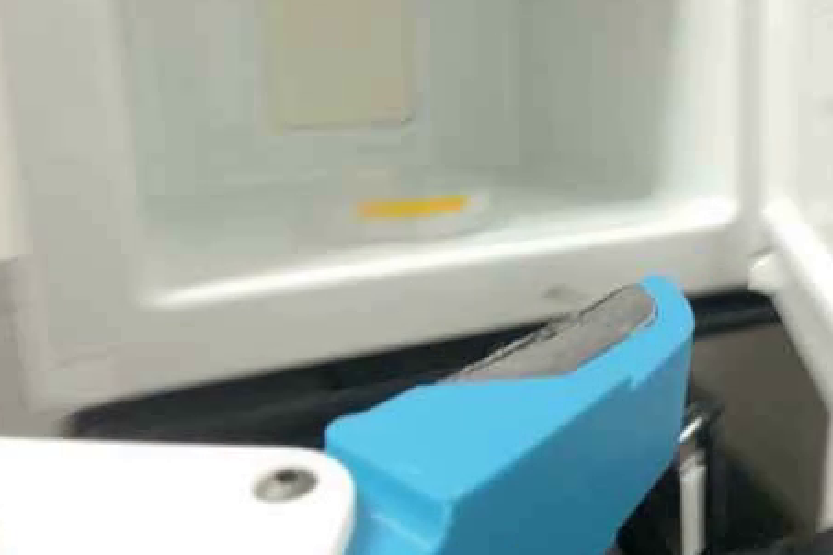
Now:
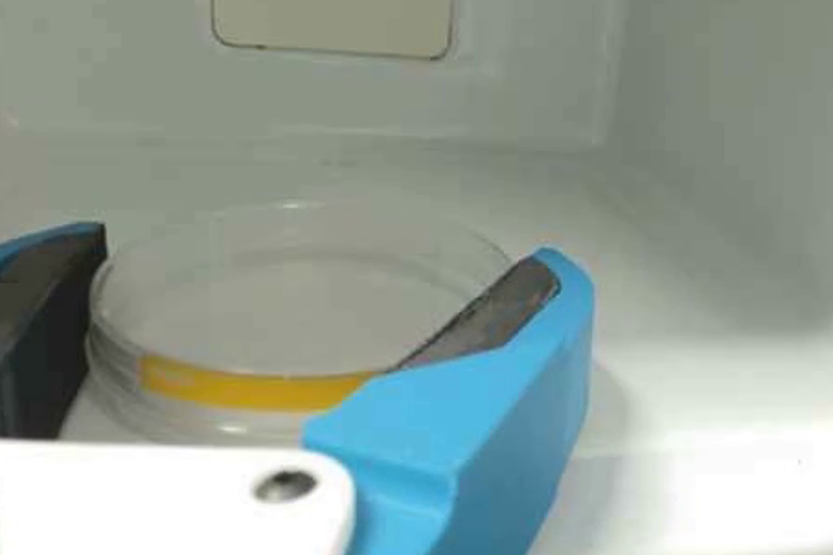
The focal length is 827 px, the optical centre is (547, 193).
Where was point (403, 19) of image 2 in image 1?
[384, 101]
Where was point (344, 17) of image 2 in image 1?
[348, 104]
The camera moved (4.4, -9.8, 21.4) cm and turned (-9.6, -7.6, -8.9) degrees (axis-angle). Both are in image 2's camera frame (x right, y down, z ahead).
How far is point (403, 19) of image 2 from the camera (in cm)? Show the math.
Match in image 1: (384, 101)
Lens distortion: small
Corrected for the turn = (384, 101) rotated by (9.6, 7.6, 8.9) degrees = (519, -57)
Disparity in x = 519 - 403 = 116 px
Pixels from centre = 519 - 547 = -28 px
Depth = (focal length * move right - pixels from centre * move ahead) / disparity = (827 * 4.4 - (-28) * 21.4) / 116 = (3638.8 - (-599.2)) / 116 = 4238 / 116 = 36.5 cm
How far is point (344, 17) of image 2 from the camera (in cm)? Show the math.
Match in image 1: (348, 104)
Lens distortion: small
Corrected for the turn = (348, 104) rotated by (9.6, 7.6, 8.9) degrees = (483, -58)
Disparity in x = 483 - 344 = 139 px
Pixels from centre = 483 - 547 = -64 px
Depth = (focal length * move right - pixels from centre * move ahead) / disparity = (827 * 4.4 - (-64) * 21.4) / 139 = (3638.8 - (-1369.6)) / 139 = 5008.4 / 139 = 36.0 cm
